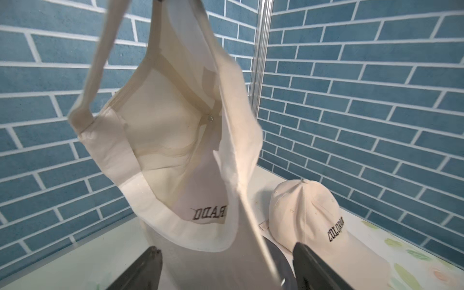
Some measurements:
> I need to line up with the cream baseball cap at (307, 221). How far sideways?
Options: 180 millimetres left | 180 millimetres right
180 millimetres right
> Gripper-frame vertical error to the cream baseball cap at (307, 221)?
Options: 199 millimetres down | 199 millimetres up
199 millimetres down
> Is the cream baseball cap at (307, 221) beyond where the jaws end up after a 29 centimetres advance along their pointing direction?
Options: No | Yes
No
